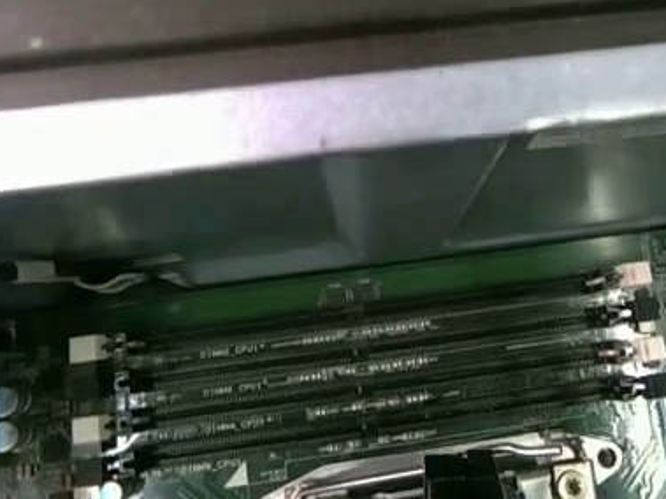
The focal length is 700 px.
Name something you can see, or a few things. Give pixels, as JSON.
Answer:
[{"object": "case wall", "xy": [390, 167]}]

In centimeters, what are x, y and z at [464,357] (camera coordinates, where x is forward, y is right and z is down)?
(19.8, 3.8, 3.1)

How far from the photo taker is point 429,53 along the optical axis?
0.058 meters

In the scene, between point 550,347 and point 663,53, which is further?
point 550,347

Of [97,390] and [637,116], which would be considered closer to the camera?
[637,116]

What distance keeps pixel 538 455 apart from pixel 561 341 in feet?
0.106

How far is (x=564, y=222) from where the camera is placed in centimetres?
17.9

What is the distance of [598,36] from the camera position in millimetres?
58

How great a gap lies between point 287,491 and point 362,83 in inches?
6.30

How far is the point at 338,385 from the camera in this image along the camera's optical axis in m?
0.199

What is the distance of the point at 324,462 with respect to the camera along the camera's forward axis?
198mm

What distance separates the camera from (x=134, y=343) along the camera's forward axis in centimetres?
20.1

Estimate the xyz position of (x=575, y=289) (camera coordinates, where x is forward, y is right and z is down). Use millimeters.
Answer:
(198, 71, 12)

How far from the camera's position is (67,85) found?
60 mm

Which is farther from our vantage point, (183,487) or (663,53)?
(183,487)

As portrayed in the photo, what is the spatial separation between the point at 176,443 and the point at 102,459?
2.1cm

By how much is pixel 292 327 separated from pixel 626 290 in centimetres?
9.5

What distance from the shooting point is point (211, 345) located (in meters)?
0.203
